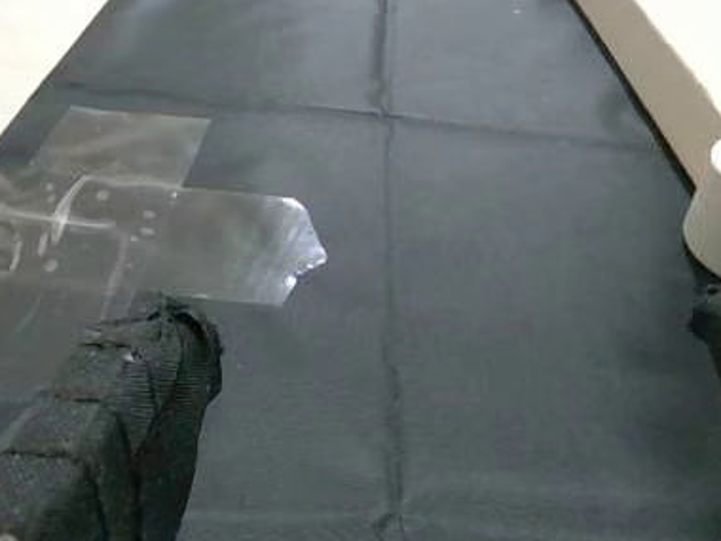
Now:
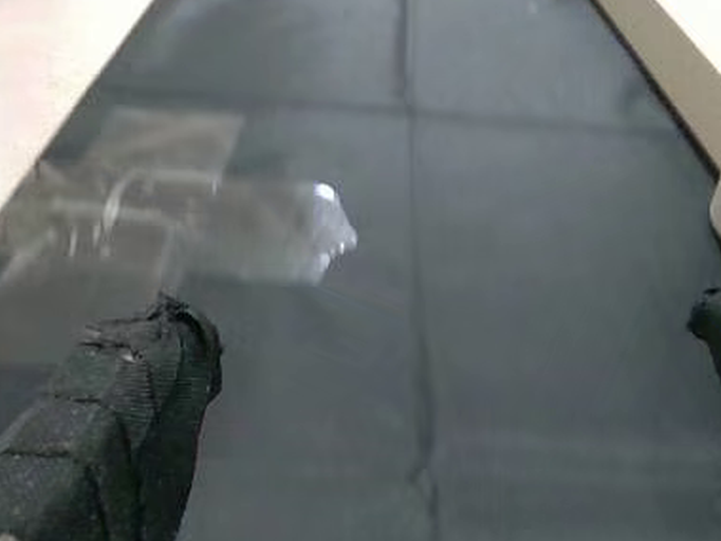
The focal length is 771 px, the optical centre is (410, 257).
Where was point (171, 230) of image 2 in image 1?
[125, 243]
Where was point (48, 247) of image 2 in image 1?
out of view
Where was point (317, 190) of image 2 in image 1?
[285, 202]
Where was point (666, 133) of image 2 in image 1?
[649, 148]
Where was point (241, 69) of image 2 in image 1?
[209, 67]
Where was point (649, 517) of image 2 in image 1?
out of view
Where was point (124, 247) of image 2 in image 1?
[72, 261]
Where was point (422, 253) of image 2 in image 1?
[393, 272]
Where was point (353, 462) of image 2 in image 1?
[314, 506]
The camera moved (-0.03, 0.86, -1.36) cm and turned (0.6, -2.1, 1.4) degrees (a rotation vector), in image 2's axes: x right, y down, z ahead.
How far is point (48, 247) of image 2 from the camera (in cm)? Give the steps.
Match in image 1: out of view, so can't triangulate
Depth by eye ≈ 23.9 cm
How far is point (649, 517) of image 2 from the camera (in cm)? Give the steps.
Match in image 1: out of view, so can't triangulate
Depth by eye ≈ 18.3 cm
